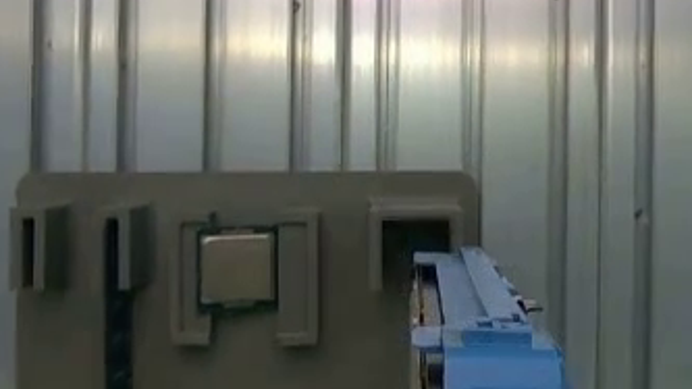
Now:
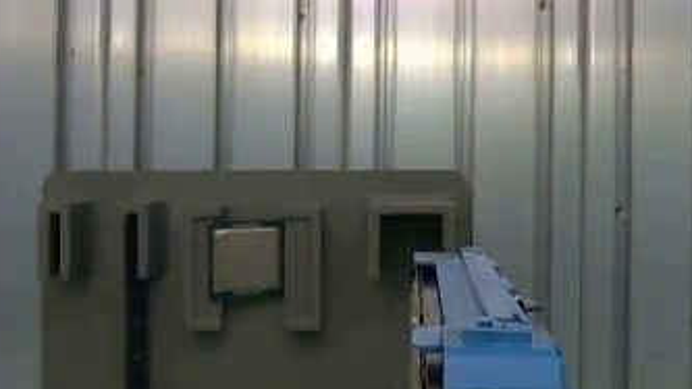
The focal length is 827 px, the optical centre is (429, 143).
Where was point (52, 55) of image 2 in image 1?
[29, 48]
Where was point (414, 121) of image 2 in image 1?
[418, 120]
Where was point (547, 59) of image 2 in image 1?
[562, 52]
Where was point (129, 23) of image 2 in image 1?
[111, 14]
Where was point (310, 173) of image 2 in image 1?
[306, 175]
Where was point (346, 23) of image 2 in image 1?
[344, 14]
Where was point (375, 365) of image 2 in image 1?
[376, 382]
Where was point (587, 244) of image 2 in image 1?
[604, 251]
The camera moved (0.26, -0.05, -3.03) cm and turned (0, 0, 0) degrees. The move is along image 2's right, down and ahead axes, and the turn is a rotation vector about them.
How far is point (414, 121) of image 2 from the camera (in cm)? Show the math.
In image 1: (418, 120)
Lens distortion: small
Without the rotation = (418, 120) rotated by (0, 0, 0) degrees = (418, 120)
Shift in x = 418 - 414 = 4 px, too small to triangulate
Estimated depth: about 41.1 cm
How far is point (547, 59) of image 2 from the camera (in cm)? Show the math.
In image 1: (562, 52)
Lens distortion: small
Without the rotation = (562, 52) rotated by (0, 0, 0) degrees = (562, 52)
Shift in x = 562 - 547 = 15 px
Pixels from centre = 562 - 429 = 133 px
Depth = (focal length * move right - pixels from centre * move ahead) / shift = (827 * 0.26 - 133 * (-3.03)) / 15 = (215.02 - (-402.99)) / 15 = 618.01 / 15 = 41.2 cm
